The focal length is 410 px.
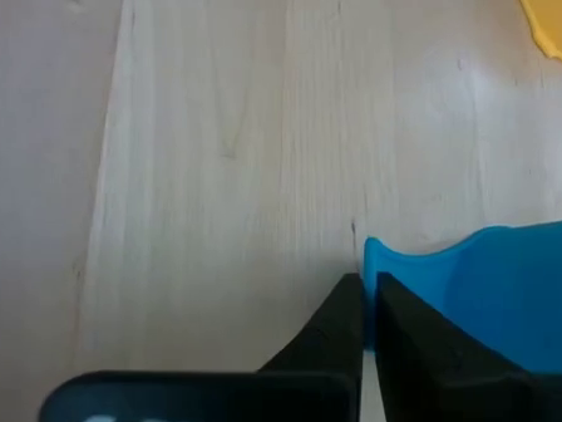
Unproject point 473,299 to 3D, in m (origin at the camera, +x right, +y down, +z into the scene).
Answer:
(0.062, 0.029, 0.125)

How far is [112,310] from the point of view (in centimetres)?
9.4

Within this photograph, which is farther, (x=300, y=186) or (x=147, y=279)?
(x=300, y=186)

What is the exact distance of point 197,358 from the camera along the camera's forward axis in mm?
99

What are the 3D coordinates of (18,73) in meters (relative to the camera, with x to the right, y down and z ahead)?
(-0.058, -0.030, 0.097)

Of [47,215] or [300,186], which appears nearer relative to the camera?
[47,215]

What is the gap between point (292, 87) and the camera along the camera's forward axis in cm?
12.9

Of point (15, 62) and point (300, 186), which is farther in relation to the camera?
point (300, 186)

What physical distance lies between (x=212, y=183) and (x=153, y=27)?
0.148 ft

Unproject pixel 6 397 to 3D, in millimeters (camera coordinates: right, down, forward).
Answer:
(-52, 36, 83)

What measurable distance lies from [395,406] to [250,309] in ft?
0.149

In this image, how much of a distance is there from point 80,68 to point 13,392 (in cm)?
7.2

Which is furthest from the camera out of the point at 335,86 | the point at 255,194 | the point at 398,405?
the point at 335,86

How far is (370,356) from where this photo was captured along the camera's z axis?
10.9 cm

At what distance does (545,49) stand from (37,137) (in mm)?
237

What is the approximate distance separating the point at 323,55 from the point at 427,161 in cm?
5.4

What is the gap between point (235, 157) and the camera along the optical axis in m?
0.115

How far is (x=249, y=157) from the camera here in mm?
117

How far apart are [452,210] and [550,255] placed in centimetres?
4.2

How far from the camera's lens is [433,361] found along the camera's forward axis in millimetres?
59

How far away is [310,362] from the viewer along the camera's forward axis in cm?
6.0

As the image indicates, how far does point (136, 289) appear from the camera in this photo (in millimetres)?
97

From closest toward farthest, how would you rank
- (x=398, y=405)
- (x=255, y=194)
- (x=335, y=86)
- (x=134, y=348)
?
(x=398, y=405) < (x=134, y=348) < (x=255, y=194) < (x=335, y=86)
